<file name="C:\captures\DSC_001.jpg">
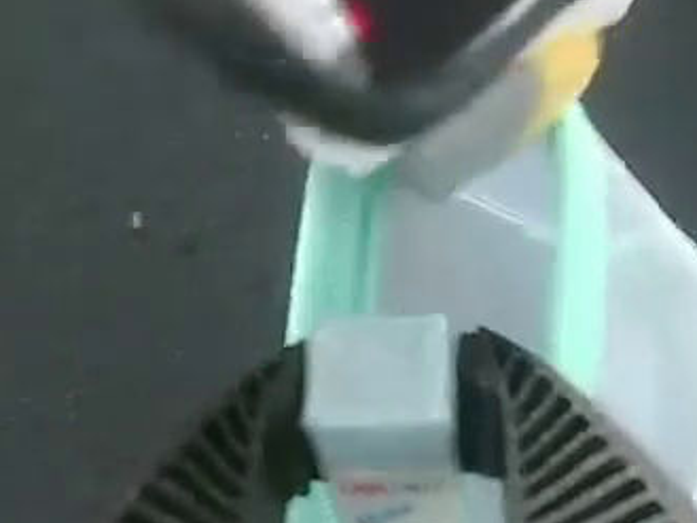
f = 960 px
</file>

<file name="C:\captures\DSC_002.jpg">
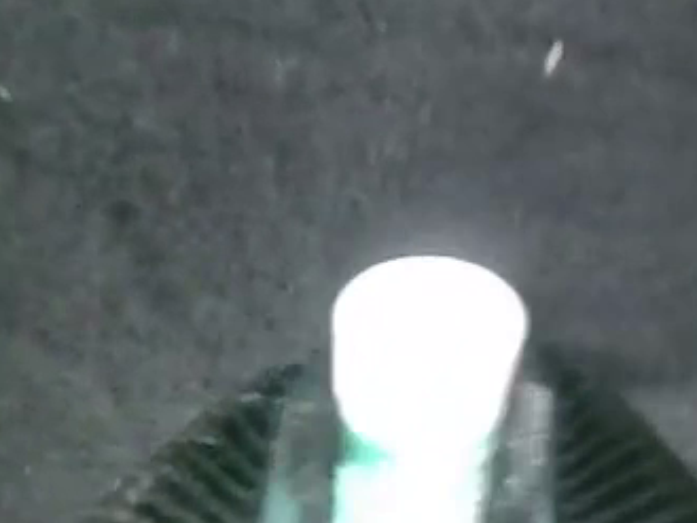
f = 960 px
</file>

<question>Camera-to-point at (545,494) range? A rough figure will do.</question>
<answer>10 cm.</answer>
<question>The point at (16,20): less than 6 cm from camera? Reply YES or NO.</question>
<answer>NO.</answer>
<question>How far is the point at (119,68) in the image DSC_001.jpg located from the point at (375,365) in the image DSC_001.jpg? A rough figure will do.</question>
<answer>23 cm.</answer>
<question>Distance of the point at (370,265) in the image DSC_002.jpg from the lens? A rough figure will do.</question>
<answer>12 cm.</answer>
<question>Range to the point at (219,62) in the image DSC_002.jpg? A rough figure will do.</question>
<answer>10 cm.</answer>
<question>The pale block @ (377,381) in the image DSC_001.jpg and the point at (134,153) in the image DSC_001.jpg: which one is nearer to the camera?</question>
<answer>The pale block @ (377,381) in the image DSC_001.jpg.</answer>
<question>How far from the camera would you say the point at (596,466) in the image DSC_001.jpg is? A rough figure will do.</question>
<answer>10 cm.</answer>
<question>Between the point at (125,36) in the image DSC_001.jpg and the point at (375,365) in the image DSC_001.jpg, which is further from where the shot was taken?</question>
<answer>The point at (125,36) in the image DSC_001.jpg.</answer>
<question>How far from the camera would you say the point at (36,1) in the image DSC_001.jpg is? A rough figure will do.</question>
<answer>34 cm.</answer>
